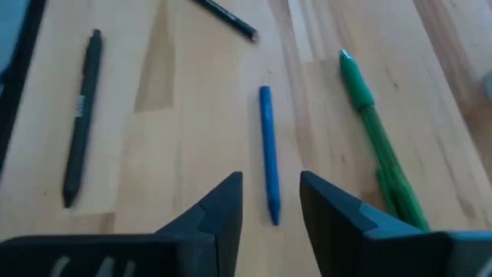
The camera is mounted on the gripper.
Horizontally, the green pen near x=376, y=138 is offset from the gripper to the right.
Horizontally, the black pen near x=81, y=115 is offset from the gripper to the left.
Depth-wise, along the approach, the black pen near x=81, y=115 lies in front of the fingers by 3 inches.
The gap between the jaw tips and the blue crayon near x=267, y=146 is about 2 inches.
